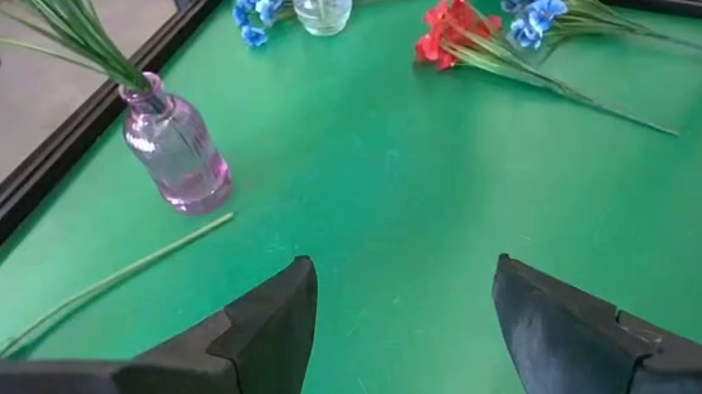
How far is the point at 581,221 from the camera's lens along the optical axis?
36.2 centimetres

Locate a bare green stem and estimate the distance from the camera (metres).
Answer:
(111, 282), 0.357 metres

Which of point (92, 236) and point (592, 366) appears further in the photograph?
point (92, 236)

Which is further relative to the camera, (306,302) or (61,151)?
(61,151)

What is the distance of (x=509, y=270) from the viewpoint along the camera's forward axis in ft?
0.310

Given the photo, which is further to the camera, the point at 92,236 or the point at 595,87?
the point at 595,87

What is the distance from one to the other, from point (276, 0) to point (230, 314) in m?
0.545

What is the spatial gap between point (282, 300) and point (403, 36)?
505 mm

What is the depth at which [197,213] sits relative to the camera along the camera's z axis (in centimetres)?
38.9

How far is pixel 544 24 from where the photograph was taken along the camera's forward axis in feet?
1.450

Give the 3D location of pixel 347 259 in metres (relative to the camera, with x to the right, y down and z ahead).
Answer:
(-0.002, 0.054, 0.355)

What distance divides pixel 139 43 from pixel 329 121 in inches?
75.20

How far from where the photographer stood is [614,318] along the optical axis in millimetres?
68

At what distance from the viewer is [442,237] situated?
0.361 metres

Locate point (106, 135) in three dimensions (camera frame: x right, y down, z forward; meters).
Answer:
(-0.262, -0.066, 0.455)

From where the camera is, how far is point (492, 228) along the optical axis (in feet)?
1.190

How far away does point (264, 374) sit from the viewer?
0.068 meters

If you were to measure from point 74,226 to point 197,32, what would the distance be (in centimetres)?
29.6
